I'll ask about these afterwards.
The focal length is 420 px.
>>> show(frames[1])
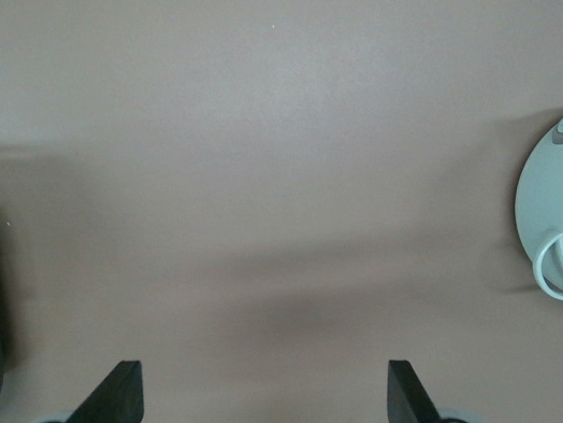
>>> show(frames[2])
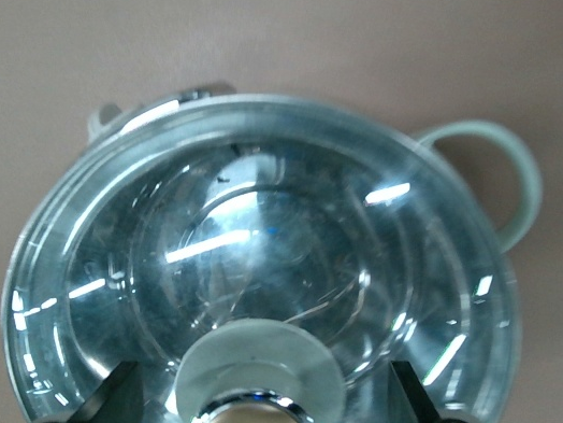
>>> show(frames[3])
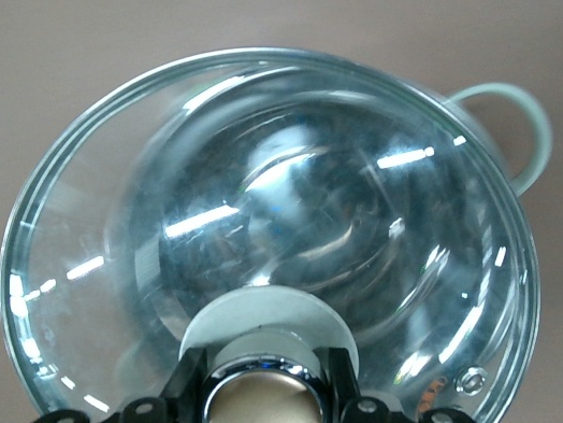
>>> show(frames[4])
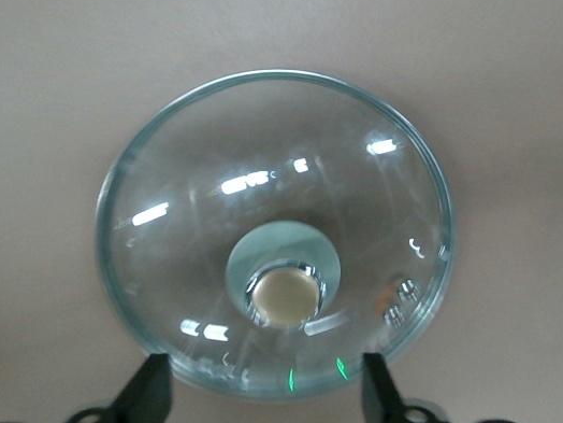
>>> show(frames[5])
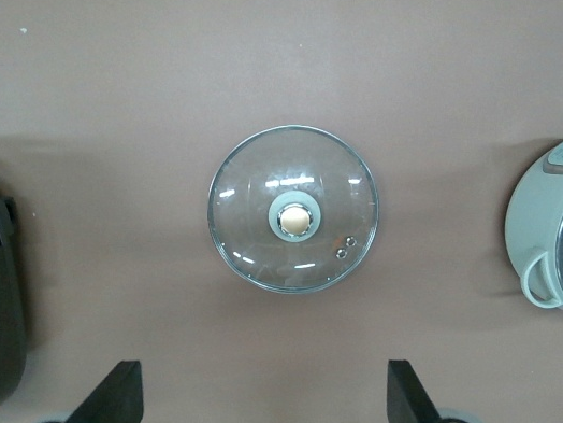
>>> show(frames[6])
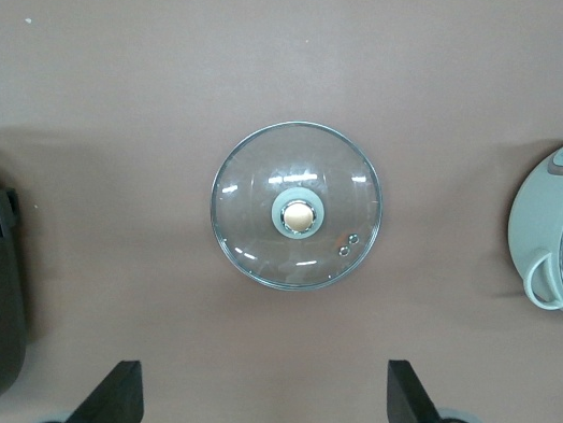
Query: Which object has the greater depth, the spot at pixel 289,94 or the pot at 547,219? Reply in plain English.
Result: the spot at pixel 289,94
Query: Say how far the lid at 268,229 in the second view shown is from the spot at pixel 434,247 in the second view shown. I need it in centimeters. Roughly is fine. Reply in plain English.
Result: I get 9 cm.
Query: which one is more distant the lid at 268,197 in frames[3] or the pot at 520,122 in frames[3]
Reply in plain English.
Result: My answer is the pot.
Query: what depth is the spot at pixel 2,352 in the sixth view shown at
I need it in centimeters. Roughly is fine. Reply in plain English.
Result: I'd say 53 cm.
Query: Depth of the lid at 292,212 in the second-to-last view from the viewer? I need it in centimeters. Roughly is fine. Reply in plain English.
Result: Around 53 cm.
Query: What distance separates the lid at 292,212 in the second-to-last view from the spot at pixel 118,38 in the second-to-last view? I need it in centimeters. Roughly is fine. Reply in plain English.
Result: About 32 cm apart.
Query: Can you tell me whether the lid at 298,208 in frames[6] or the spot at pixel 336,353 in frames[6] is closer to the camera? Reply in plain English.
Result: Pretty sure it's the lid at 298,208 in frames[6].
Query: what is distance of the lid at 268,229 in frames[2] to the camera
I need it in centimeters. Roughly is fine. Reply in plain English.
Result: Its depth is about 24 cm.
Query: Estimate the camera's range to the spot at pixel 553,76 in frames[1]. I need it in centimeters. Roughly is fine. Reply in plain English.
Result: The camera is 49 cm from the spot at pixel 553,76 in frames[1].
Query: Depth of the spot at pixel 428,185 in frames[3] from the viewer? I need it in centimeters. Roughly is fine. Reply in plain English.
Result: Maybe 21 cm.
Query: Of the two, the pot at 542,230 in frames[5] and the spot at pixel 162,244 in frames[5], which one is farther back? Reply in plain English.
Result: It's the spot at pixel 162,244 in frames[5].
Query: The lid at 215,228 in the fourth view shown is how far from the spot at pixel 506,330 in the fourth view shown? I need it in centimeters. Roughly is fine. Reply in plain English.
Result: 23 cm or so.
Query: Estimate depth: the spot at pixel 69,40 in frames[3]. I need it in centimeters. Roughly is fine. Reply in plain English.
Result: Maybe 35 cm.
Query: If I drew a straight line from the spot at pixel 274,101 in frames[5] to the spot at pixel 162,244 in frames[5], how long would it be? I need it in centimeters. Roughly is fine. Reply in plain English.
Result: 26 cm
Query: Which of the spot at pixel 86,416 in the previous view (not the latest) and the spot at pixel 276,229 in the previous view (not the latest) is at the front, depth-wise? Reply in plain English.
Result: The spot at pixel 86,416 in the previous view (not the latest).
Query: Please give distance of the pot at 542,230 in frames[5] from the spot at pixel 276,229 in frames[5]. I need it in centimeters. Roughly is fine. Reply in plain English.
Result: roughly 32 cm
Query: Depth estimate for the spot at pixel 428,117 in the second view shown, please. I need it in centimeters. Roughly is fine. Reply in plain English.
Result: The spot at pixel 428,117 in the second view shown sits about 30 cm away.
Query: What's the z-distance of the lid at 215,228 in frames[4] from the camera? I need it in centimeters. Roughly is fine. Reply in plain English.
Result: 28 cm.
